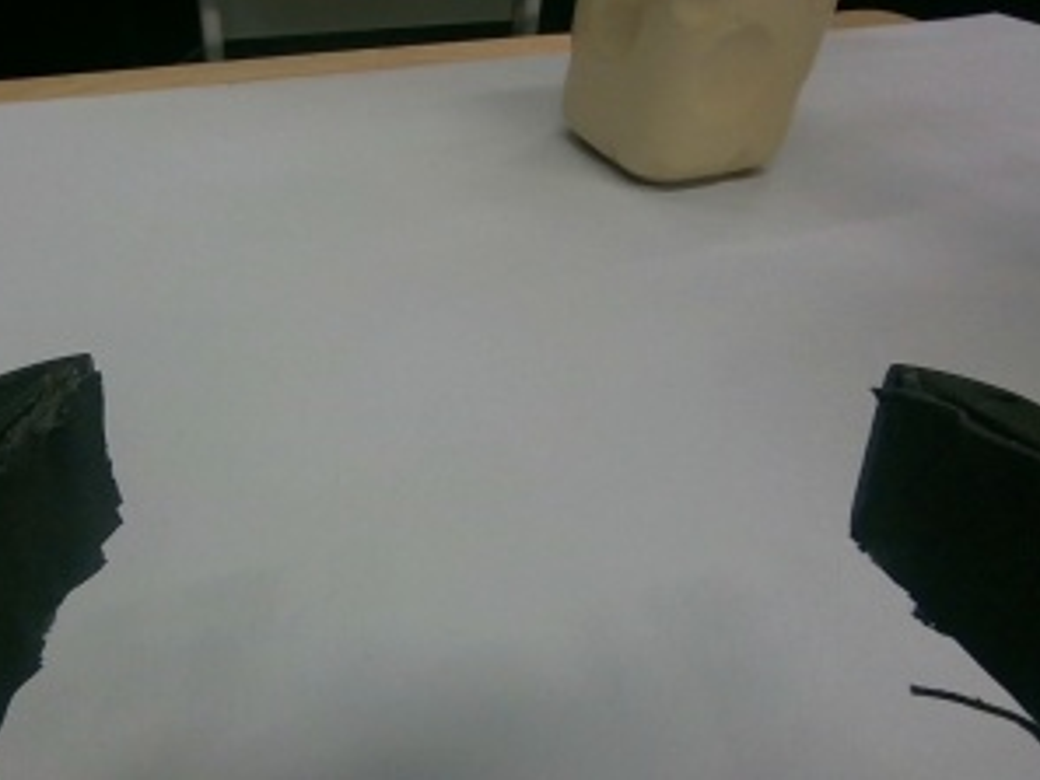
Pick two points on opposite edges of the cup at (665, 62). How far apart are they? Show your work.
Actual size ≈ 9.8 cm
Edge pixels: (572, 62), (814, 62)
Size in the image = 814 - 572 = 242 px
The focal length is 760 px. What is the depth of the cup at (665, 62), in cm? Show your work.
Depth = focal length * actual size / size in the image = 760 * 9.8 / 242 = 30.8 cm
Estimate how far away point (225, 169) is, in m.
0.331
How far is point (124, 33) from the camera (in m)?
1.524
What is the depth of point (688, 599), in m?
0.172
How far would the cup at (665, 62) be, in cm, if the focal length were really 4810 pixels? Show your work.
Depth = focal length * actual size / size in the image = 4810 * 9.8 / 242 = 194.8 cm
